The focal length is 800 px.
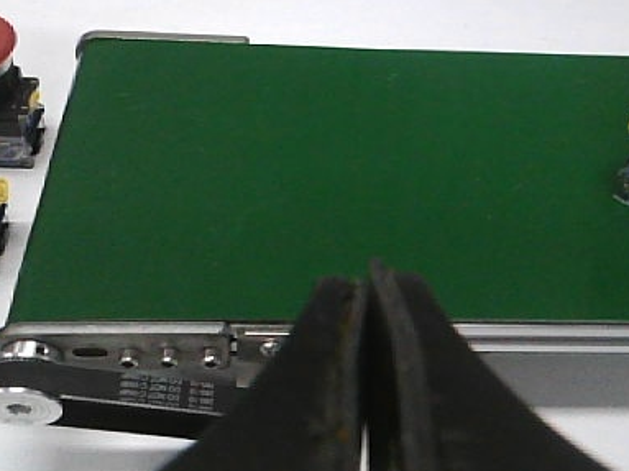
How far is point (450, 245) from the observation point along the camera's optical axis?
31.9 cm

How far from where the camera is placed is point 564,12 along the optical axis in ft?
1.680

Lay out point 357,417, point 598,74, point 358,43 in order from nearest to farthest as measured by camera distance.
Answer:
point 357,417 < point 598,74 < point 358,43

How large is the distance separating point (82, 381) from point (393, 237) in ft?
0.406

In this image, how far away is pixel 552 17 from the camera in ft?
1.671

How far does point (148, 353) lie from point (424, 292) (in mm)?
205

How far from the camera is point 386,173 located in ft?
1.113

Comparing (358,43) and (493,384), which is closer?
(493,384)

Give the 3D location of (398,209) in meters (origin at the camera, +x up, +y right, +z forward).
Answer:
(0.011, 0.034, 0.328)

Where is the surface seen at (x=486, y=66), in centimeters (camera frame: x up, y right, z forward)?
(8.1, 8.3, 37.9)

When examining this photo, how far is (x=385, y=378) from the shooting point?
4.16 inches

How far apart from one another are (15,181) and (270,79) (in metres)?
0.144

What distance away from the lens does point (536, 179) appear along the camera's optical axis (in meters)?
0.340

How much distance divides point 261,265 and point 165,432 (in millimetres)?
70

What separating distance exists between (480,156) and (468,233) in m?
0.043

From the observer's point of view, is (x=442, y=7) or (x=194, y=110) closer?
(x=194, y=110)

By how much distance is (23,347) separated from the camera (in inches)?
11.37

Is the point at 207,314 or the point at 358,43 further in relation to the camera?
the point at 358,43

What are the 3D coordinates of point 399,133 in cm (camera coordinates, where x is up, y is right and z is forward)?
(4.5, 3.8, 35.2)

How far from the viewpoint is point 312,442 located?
7.5 cm

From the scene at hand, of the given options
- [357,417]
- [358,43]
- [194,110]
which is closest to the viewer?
[357,417]

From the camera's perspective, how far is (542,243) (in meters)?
0.321

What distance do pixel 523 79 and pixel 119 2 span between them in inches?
10.29
